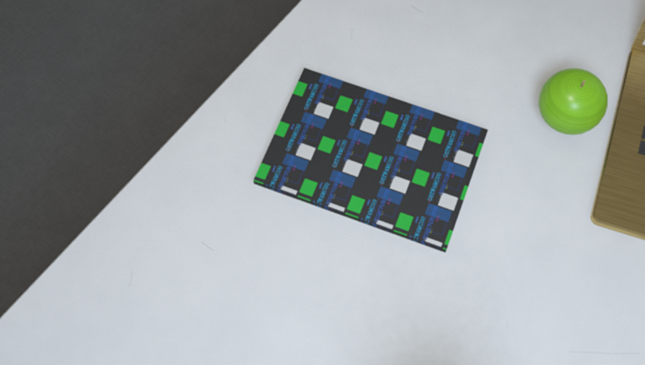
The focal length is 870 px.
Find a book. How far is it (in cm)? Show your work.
Pixel: (373, 159)
Edges: (278, 124), (466, 191)
Size in pixels = √((466 − 278)² + (191 − 124)²) = 200 px
Physical size ≈ 21.3 cm
Depth = focal length × physical size ÷ size in pixels = 870 × 21.3 ÷ 200 = 92.7 cm
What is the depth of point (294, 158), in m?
0.926
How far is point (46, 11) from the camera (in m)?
1.750
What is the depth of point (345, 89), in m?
0.959
